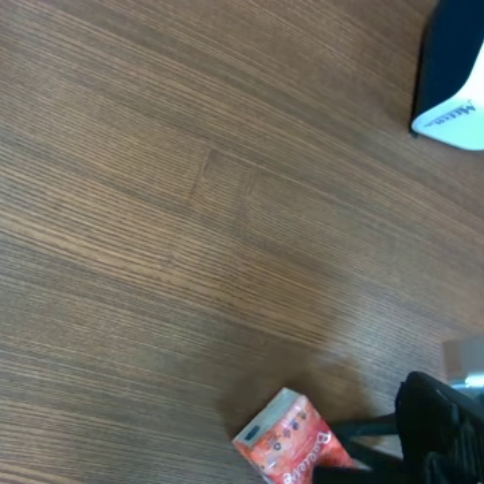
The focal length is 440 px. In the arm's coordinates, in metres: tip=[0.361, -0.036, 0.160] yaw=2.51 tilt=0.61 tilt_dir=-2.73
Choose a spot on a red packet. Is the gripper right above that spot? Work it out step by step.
Red packet: at (287, 442)
Going straight down, the gripper lands at: (82, 315)
Offset right in the image ≈ 0.122 m
Offset up in the image ≈ -0.078 m
Image right, in the arm's axes = (cos(yaw), sin(yaw)) = (cos(2.51), sin(2.51)) = (-0.807, 0.590)
Image up, in the arm's axes = (-sin(yaw), cos(yaw)) = (-0.590, -0.807)
Move = offset right * image right + offset up * image up = 0.122 * (-0.807, 0.590) + (-0.078) * (-0.590, -0.807) = (-0.052, 0.135) m
Goal = tip + move = (0.361, -0.036) + (-0.052, 0.135) = (0.309, 0.099) m
Length of the move = sqrt((-0.052)^2 + 0.135^2) = 0.145 m
Lined up (within 0.02 m)? 0.145 >= 0.02, so no
